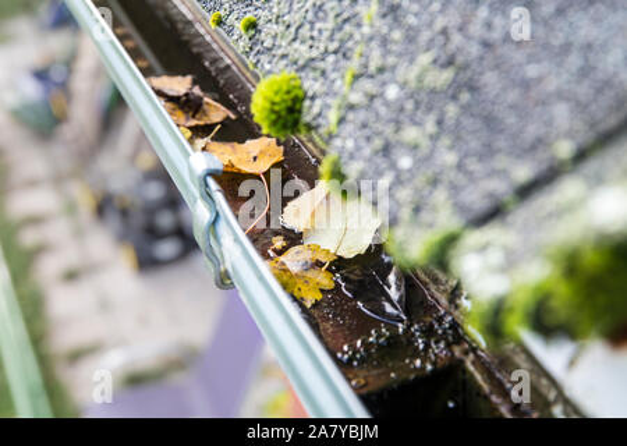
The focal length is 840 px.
The distance from the green moss clump at 279,105 to the gutter bracket at 208,215 is 73 millimetres.
The distance from the camera to the gutter bracket at 208,215 is 462 millimetres.
The vector from pixel 617,52 to the yellow autumn leaf at 333,220 has a length of 195 millimetres.
The green moss clump at 279,105 has a depth from the camera of 441 millimetres.
Along the camera's viewing axis, pixel 272,322 is 425 millimetres out.
Depth comparison of pixel 617,52 and the yellow autumn leaf at 333,220: the farther is the yellow autumn leaf at 333,220.
